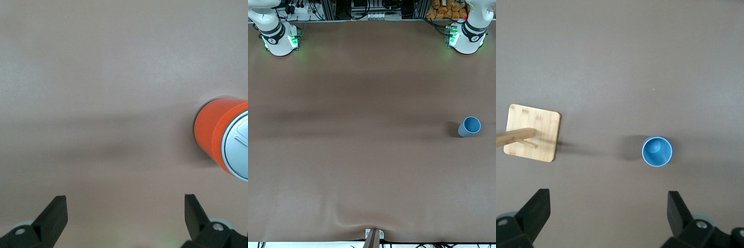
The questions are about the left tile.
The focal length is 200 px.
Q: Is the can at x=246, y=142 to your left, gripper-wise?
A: No
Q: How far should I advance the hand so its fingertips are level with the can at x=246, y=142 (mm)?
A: Roughly 247 mm
